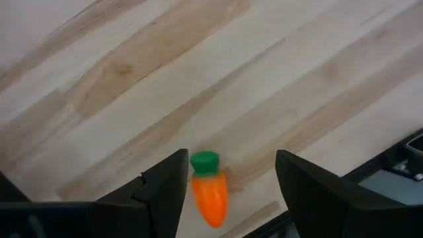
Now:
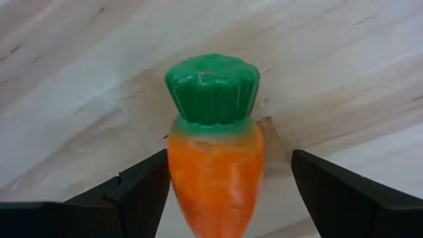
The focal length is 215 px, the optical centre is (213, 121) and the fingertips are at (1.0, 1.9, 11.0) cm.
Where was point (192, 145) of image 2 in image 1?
[200, 181]
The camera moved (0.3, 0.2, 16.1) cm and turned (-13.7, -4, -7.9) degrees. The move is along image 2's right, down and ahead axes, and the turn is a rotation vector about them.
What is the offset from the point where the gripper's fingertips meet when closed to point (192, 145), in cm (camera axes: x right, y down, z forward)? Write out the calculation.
In image 1: (200, 181)
Lens distortion: small, but there's too little parallax to triangulate reliably
Depth by eye: about 9.4 cm
Right of the camera = (x - centre x) * depth / focal length = (192 - 213) * 9.4 / 215 = -0.9 cm
Down from the camera = (y - centre y) * depth / focal length = (145 - 121) * 9.4 / 215 = 1.0 cm
From the fingertips = (right, down, depth) - fingertips = (-0.9, 1.0, 9.4) - (1.0, 1.9, 11.0) = (-1.9, -0.9, -1.6) cm
Is that point where the fingertips would close? maybe
